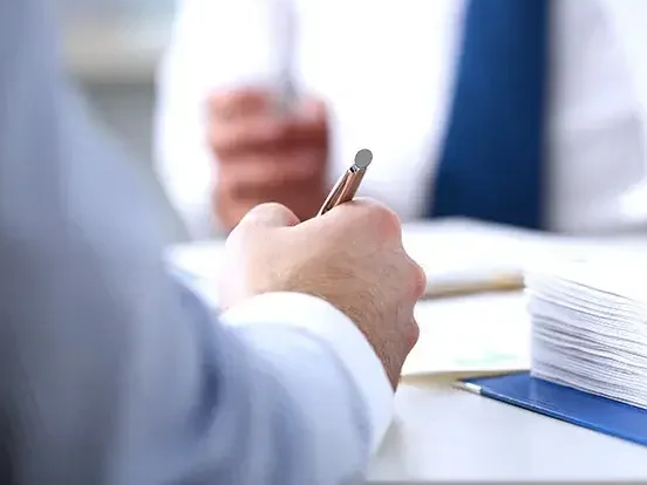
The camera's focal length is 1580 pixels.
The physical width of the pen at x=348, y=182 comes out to 1 cm.
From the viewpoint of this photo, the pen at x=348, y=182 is 75 cm away.
